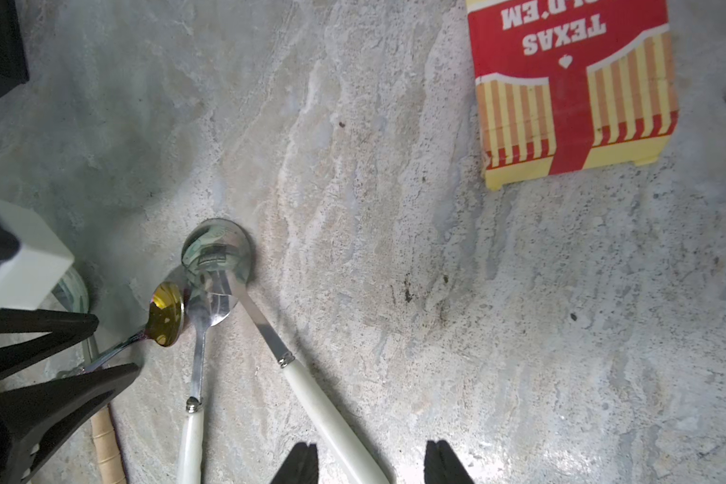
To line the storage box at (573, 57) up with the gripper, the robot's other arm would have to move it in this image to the left.
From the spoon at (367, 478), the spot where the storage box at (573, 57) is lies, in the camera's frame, 2.9 in right, 6.6 in up and 1.6 in back.
